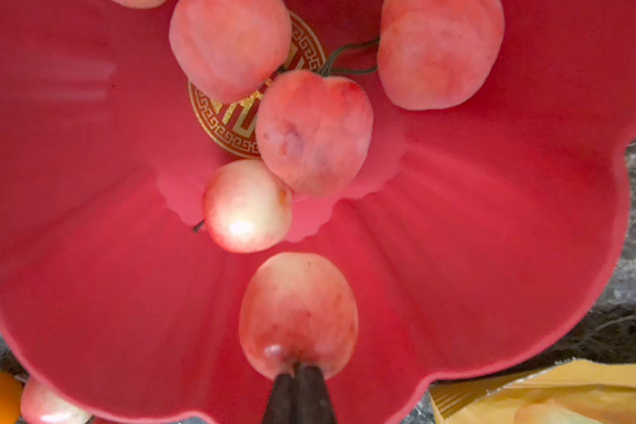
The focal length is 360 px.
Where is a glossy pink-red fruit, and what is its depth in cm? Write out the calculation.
Position in the image: (296, 312)
Edge pixels: (239, 315), (358, 315)
Size in the image = 358 − 239 = 119 px
Real size ≈ 3.4 cm
Distance from the camera = focal length × real size ÷ size in the image = 360 × 3.4 ÷ 119 = 10.3 cm
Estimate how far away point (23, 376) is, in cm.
20.3
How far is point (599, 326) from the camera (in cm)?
16.7
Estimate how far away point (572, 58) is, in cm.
10.6
